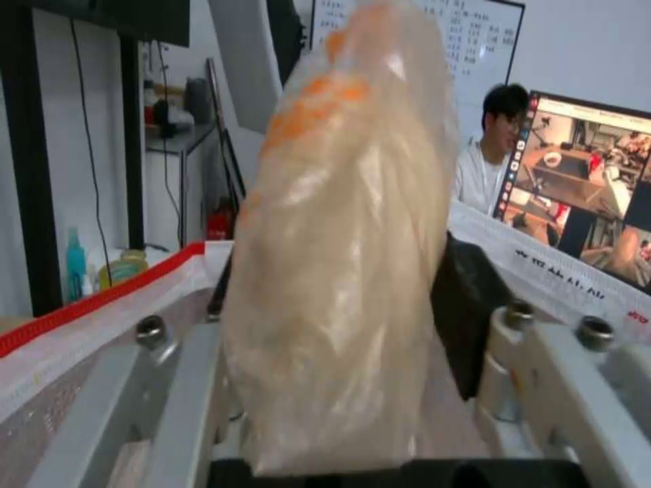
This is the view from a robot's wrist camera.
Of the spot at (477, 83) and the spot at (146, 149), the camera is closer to the spot at (146, 149).
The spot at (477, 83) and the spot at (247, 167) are 203 cm apart.
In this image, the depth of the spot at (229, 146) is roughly 277 cm.
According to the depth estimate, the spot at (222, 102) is 278 cm from the camera.
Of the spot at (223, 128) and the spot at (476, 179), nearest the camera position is the spot at (476, 179).
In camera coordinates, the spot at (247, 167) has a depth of 292 cm.
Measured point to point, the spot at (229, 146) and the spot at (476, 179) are 193 cm apart.
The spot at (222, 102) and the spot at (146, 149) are 129 cm apart.
